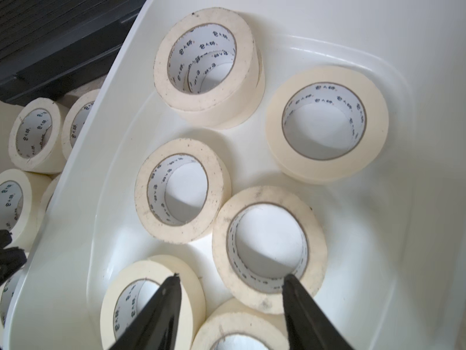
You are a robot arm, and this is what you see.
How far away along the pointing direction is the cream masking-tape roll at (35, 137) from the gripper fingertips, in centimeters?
Around 27.7 cm.
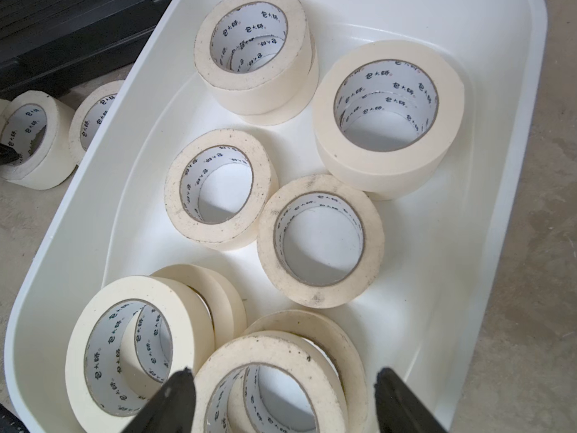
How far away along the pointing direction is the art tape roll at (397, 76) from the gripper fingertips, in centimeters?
Around 21.5 cm.
